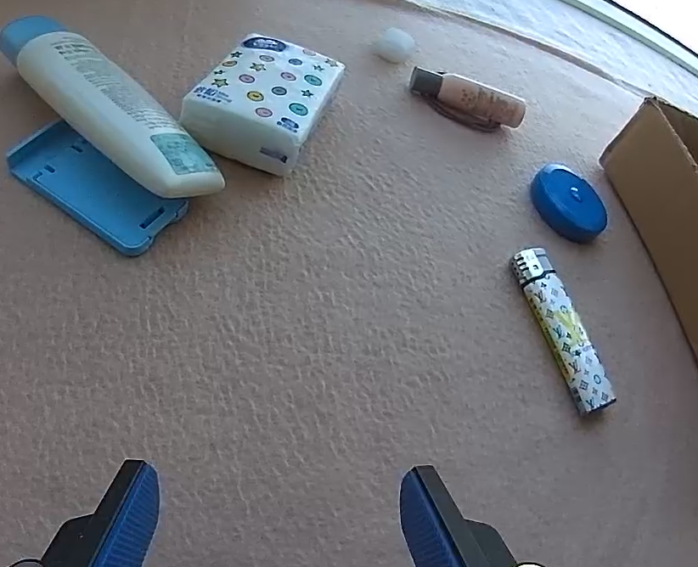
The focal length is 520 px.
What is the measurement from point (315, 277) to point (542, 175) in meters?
0.15

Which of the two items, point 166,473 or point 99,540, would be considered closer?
point 99,540

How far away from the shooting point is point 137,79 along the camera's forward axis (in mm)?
239

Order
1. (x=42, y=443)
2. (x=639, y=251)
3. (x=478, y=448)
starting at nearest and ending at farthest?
(x=42, y=443), (x=478, y=448), (x=639, y=251)

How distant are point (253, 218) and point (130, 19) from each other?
0.567 ft

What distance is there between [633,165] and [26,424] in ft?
1.18

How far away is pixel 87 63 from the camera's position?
0.19m

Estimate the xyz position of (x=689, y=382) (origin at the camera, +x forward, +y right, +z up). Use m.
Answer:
(0.254, 0.201, -0.051)

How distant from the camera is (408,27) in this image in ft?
1.17

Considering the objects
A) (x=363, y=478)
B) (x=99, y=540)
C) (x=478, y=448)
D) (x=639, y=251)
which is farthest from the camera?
(x=639, y=251)

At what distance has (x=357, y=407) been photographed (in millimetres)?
181

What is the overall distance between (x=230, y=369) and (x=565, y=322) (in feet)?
0.49

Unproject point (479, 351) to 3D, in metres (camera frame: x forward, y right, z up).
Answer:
(0.212, 0.055, -0.027)

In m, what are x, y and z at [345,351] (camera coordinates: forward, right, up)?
(0.191, -0.001, -0.025)

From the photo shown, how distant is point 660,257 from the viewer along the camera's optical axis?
291mm

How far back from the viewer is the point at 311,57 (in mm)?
242

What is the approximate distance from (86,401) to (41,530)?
45 millimetres

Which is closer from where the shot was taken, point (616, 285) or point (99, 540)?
point (99, 540)

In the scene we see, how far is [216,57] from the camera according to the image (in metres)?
0.27

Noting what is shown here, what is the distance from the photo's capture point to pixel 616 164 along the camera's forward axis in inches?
12.59

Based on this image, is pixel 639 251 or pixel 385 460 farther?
pixel 639 251

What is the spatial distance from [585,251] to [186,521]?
0.804 ft

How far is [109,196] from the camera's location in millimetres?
189
